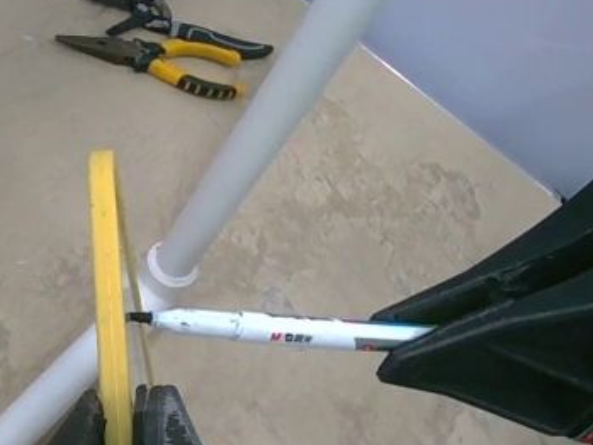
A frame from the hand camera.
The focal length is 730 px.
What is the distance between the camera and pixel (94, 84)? 568 mm
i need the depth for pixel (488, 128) 850 mm
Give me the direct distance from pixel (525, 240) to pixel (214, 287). 278 mm
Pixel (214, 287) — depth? 517 mm
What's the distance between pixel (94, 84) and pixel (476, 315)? 405 mm
